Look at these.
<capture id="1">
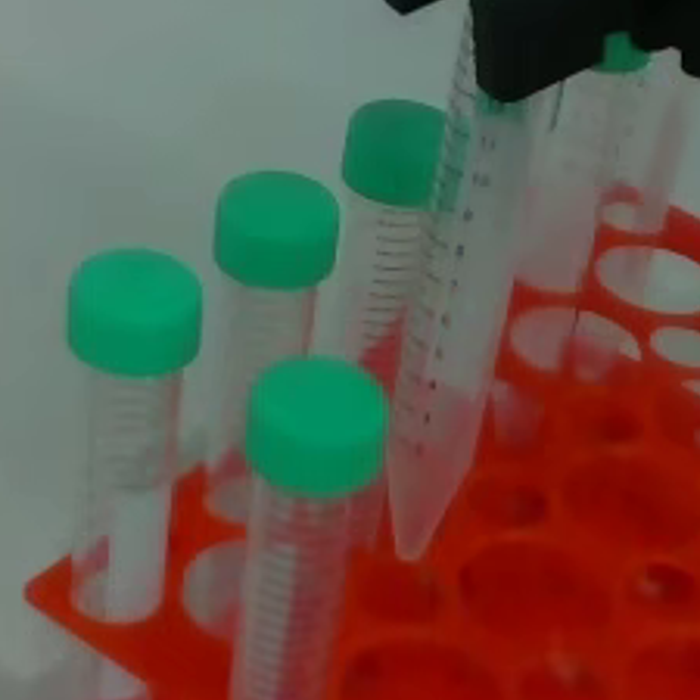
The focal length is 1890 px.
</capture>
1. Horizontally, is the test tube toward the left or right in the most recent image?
Left
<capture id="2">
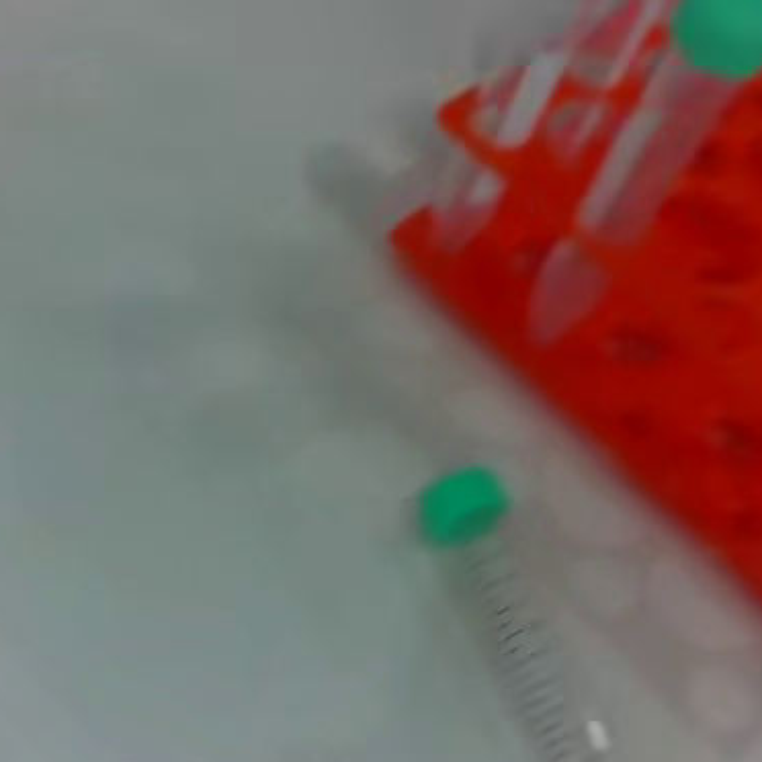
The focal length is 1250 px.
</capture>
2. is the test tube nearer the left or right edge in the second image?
Right
